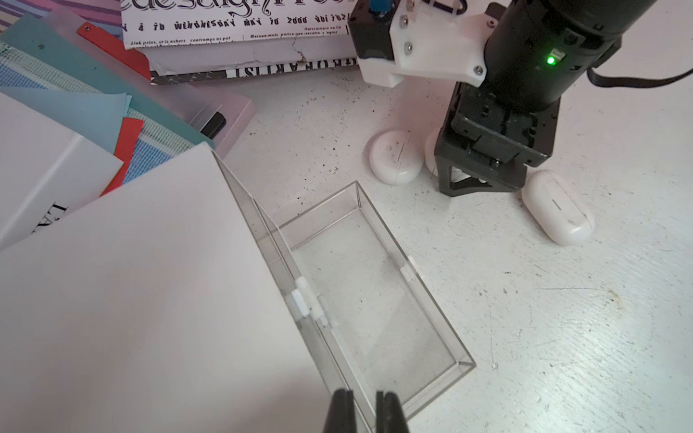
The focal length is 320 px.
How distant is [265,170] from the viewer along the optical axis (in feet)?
1.051

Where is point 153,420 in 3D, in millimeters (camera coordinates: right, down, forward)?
(-65, 66, 117)

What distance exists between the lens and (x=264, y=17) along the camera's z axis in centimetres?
30.2

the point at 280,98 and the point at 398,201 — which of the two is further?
the point at 280,98

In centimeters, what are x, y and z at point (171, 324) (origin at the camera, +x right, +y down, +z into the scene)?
(-6.4, 3.8, 12.8)

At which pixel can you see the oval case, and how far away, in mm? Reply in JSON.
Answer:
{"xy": [556, 207], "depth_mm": 251}

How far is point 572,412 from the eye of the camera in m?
0.215

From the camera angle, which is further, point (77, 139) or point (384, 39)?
point (77, 139)

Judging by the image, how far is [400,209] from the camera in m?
0.289

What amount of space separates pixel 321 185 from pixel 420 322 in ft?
0.476

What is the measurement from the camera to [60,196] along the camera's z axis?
25.7 centimetres

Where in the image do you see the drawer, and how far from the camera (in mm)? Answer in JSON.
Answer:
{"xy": [369, 294], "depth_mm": 265}

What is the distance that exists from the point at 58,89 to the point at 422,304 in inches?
14.48

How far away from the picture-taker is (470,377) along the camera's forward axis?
233mm

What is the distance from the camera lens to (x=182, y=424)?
4.53 inches

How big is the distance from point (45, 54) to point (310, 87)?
241 mm

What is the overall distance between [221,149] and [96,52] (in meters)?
0.157

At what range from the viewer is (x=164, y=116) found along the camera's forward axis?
0.307 meters

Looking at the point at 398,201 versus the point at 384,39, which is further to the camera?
the point at 398,201
